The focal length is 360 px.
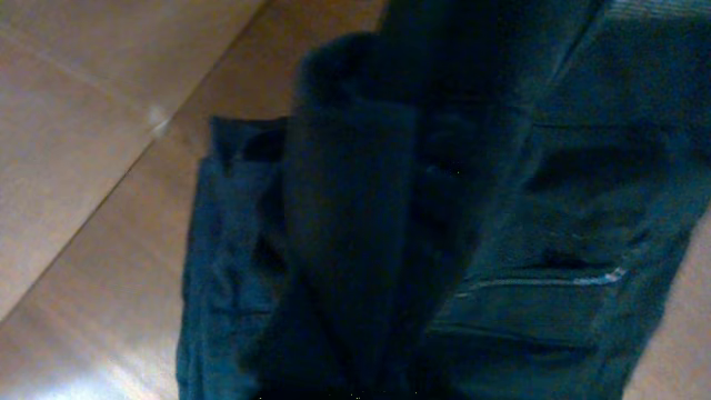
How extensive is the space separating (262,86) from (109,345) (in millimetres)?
284

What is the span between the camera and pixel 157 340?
0.338m

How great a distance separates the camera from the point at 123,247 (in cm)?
33.9

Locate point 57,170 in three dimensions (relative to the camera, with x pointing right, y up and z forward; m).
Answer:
(-0.264, 0.027, 0.314)

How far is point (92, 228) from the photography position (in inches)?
13.33

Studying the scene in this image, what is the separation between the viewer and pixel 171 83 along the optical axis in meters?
0.322

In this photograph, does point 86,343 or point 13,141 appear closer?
point 13,141

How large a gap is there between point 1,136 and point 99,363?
0.216 meters

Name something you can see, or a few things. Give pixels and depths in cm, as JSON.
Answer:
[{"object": "floor", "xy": [89, 132], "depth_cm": 31.1}]

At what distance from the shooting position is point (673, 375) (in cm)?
35.1

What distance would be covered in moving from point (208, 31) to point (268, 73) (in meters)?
0.061

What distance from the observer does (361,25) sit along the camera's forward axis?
348 millimetres

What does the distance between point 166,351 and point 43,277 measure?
13.4cm

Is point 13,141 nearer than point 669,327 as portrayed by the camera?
Yes

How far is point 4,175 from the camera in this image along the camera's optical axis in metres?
0.305

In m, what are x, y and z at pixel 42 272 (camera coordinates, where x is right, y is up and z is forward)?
(-0.293, -0.067, 0.332)

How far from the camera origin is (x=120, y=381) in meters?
0.335
